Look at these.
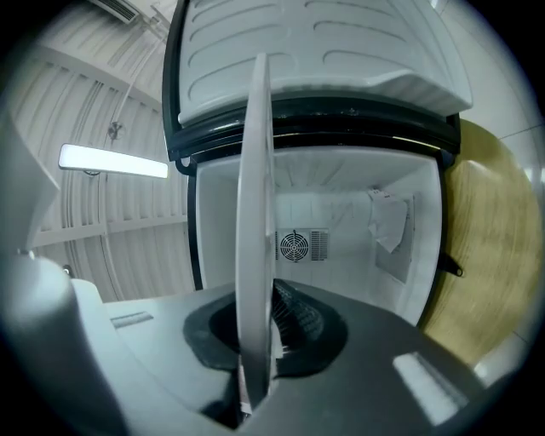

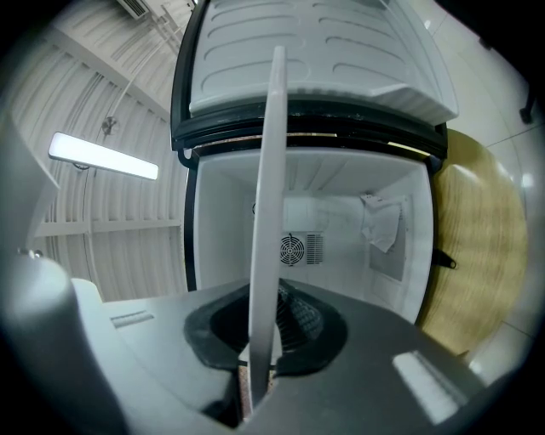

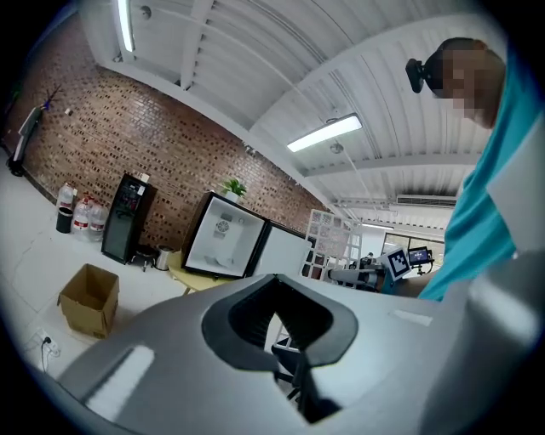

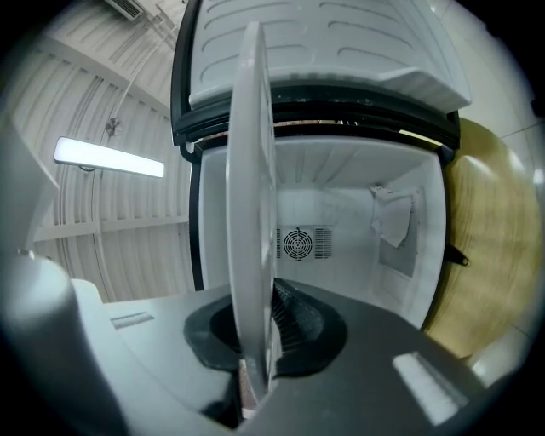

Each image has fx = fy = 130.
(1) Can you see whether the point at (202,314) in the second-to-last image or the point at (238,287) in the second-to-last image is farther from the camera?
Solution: The point at (238,287) in the second-to-last image.
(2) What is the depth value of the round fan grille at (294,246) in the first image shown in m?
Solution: About 0.254 metres.
